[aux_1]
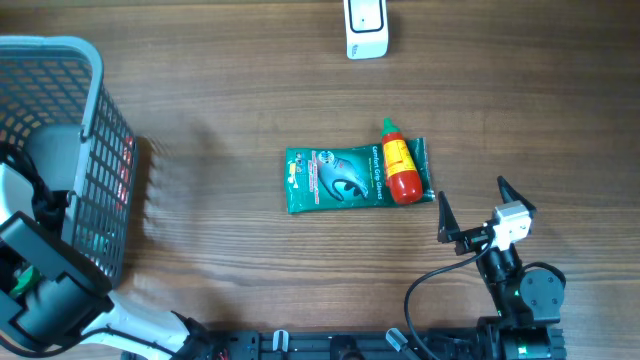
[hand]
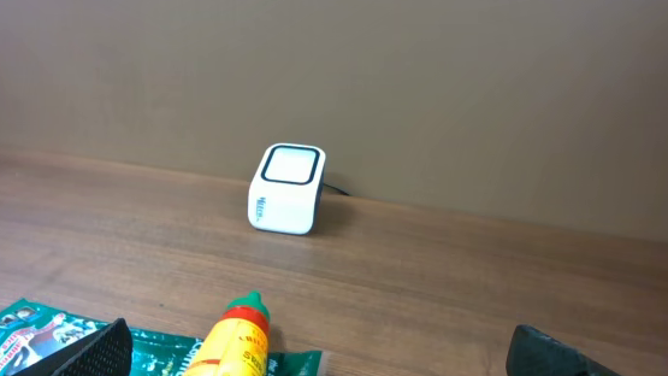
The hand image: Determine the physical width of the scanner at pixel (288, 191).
roughly 94 millimetres
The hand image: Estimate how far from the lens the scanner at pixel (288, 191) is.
roughly 507 millimetres
